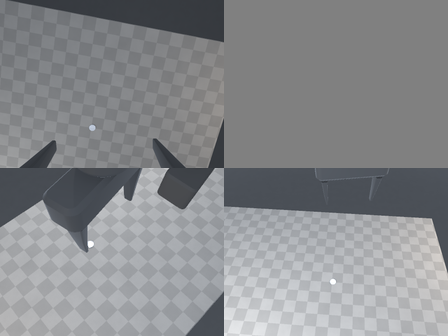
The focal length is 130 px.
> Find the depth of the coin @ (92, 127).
39.8 cm
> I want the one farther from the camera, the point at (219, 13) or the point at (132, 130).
The point at (219, 13)
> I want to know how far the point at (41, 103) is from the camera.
38.8 cm
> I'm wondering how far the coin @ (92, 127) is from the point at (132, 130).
12.3 cm
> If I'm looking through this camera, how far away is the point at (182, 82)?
38.1 cm
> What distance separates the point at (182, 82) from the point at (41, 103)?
41.6 cm
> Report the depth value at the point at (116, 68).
37.5 cm
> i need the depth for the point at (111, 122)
39.8 cm
